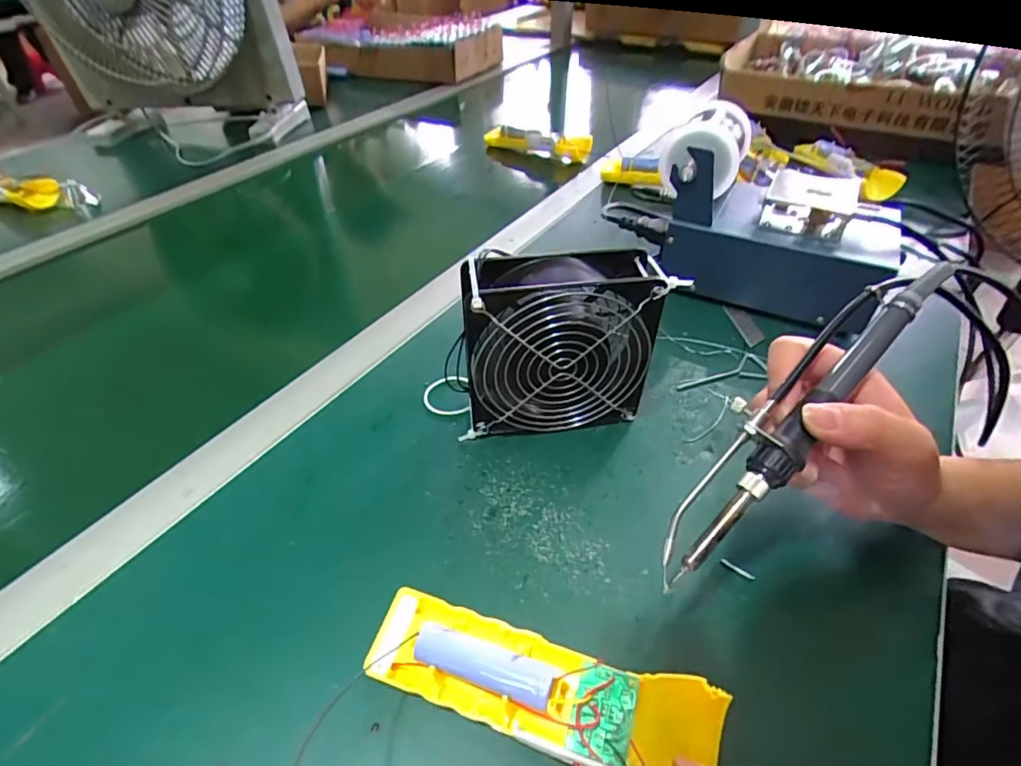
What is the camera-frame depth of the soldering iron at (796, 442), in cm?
24.9
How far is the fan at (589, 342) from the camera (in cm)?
34.4
